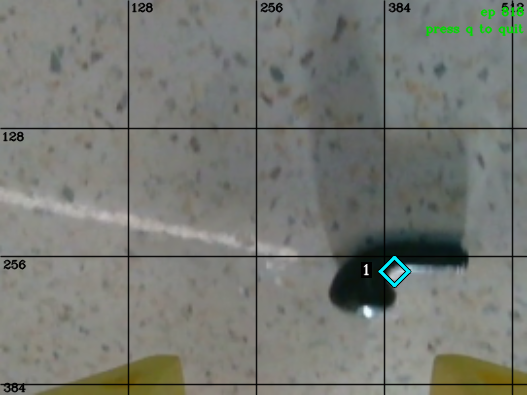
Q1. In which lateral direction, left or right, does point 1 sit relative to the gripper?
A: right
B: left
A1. A: right

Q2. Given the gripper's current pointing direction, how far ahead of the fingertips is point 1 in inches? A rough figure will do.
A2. 1 inch

